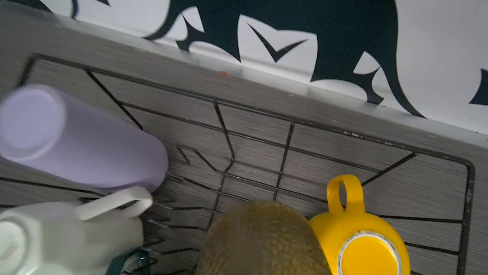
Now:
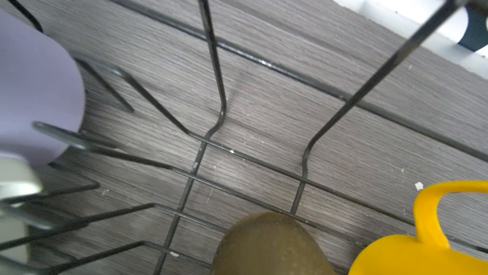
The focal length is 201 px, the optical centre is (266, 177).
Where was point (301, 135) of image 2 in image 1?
[276, 165]
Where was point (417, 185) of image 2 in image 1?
hidden
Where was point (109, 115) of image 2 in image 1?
[175, 167]
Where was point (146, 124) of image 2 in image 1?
[193, 169]
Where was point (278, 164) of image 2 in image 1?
[264, 182]
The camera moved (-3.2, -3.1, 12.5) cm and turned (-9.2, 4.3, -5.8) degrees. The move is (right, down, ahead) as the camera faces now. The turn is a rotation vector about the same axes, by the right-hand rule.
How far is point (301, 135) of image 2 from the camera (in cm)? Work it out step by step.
In image 1: (276, 165)
Lens distortion: small
Without the rotation = (276, 165) rotated by (9.2, -4.3, 5.8) degrees = (264, 132)
Shift in x = 264 - 301 = -37 px
Pixels from centre = 264 - 266 = -2 px
Depth = (focal length · move right - pixels from centre · move ahead) / shift = (201 · (-3.2) - (-2) · 12.5) / (-37) = (-643.2 - (-25)) / (-37) = -618.2 / (-37) = 16.7 cm
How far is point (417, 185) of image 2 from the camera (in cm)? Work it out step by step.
In image 1: hidden, so can't triangulate
Depth ≈ 17.1 cm
